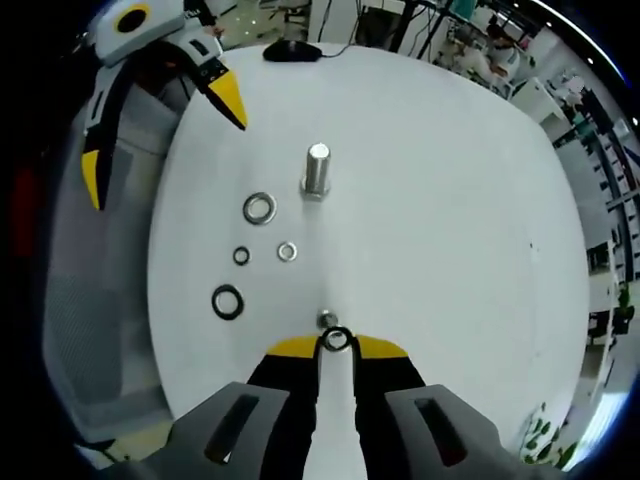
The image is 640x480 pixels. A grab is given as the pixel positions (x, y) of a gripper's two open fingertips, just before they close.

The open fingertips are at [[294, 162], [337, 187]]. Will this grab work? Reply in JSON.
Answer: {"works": true}

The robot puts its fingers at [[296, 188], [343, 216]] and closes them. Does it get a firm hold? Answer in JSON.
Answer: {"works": false, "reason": "slips"}

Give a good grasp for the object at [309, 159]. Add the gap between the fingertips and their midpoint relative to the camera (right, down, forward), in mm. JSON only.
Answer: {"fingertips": [[296, 171], [335, 173]], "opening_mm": 36, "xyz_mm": [-11, -66, 187]}

